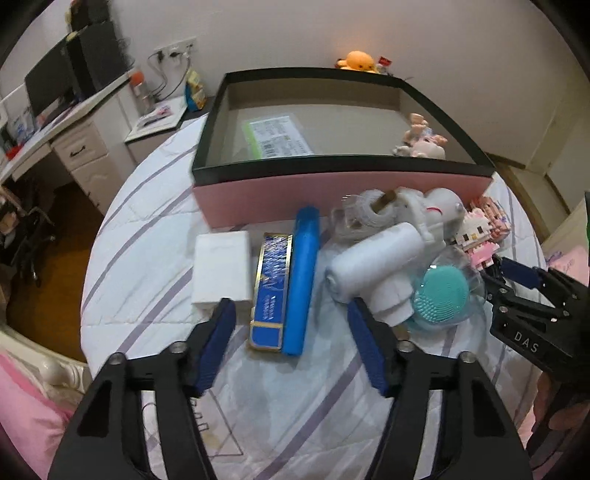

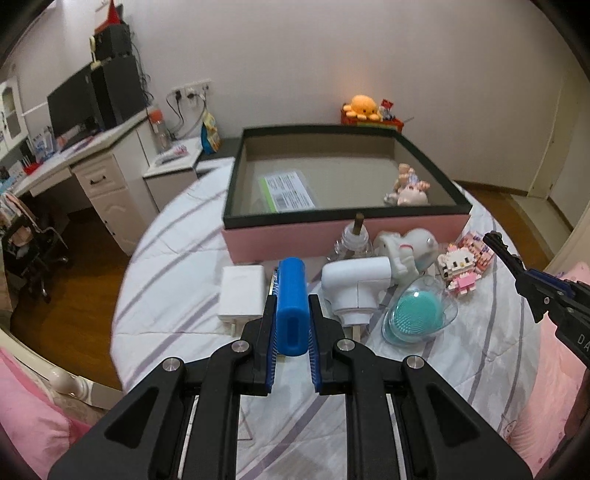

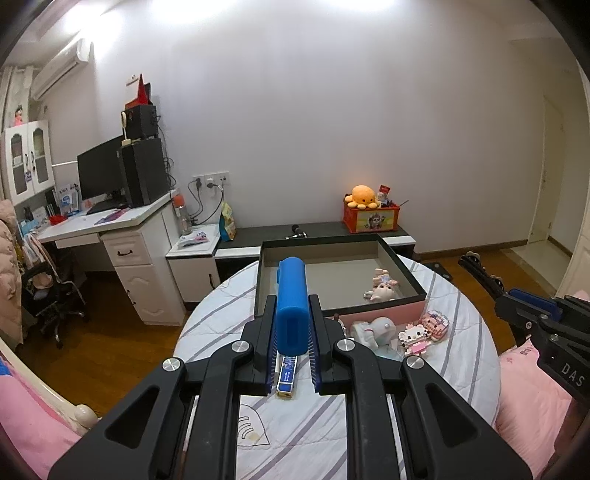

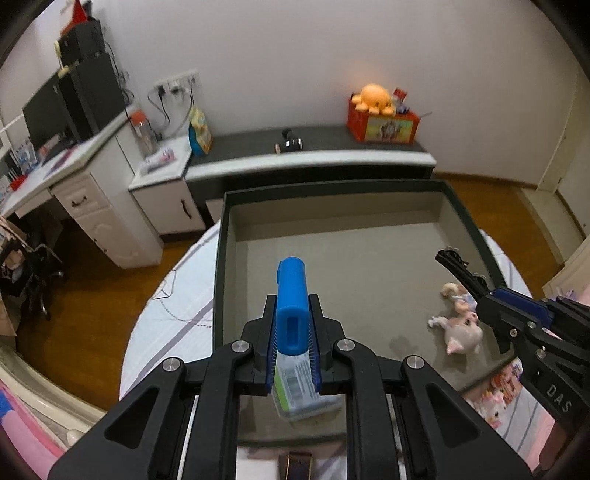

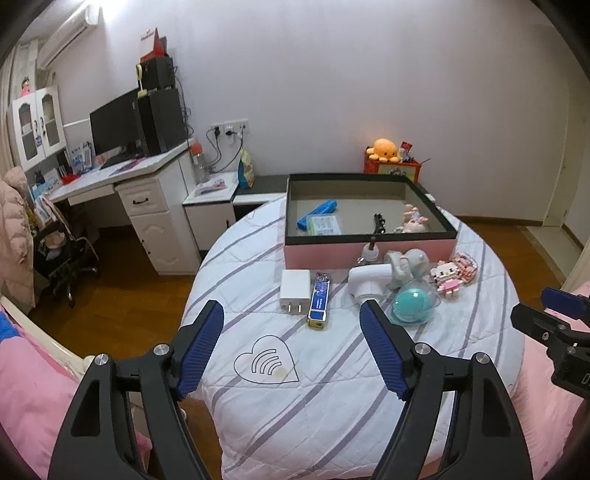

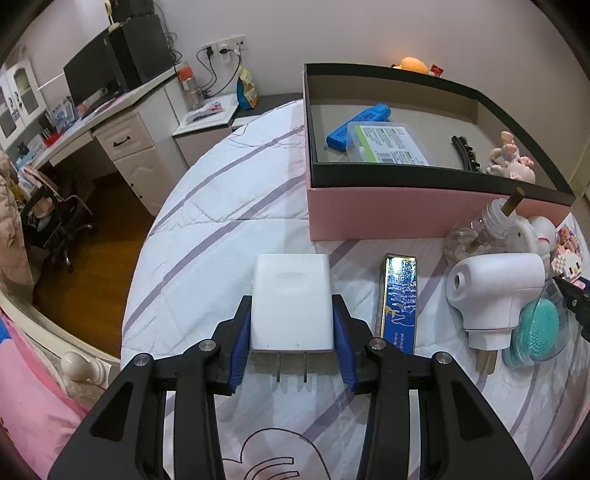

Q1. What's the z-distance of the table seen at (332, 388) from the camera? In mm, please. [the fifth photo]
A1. 192 mm

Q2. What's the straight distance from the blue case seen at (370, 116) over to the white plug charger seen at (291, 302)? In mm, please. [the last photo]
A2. 203 mm

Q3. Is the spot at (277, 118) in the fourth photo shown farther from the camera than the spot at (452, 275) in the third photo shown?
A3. nope

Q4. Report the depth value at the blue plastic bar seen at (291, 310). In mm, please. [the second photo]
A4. 94 mm

